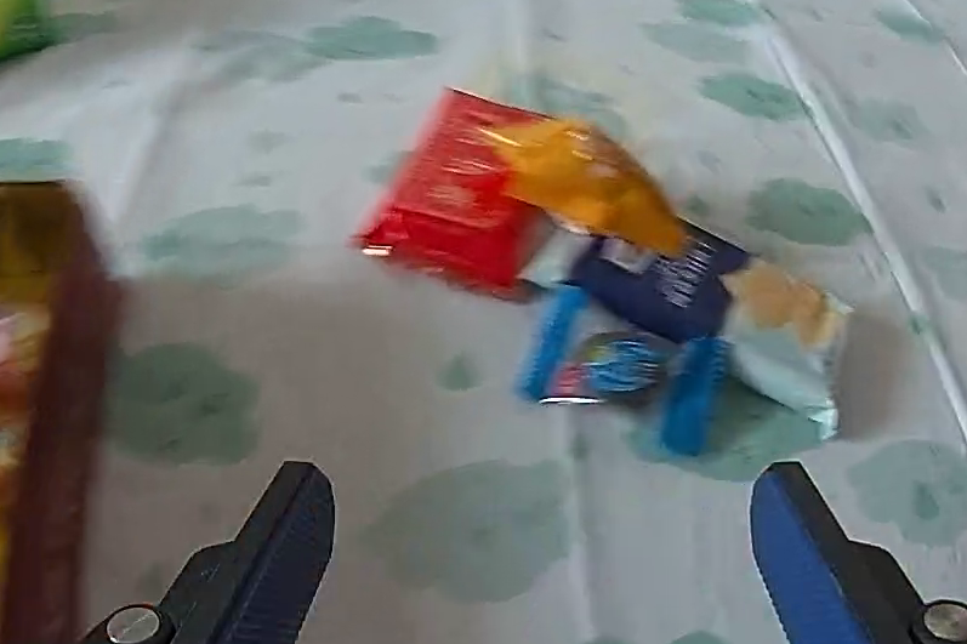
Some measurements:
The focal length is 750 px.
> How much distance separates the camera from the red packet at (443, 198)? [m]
0.286
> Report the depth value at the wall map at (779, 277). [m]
no wall map in this image
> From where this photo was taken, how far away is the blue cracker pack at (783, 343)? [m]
0.262
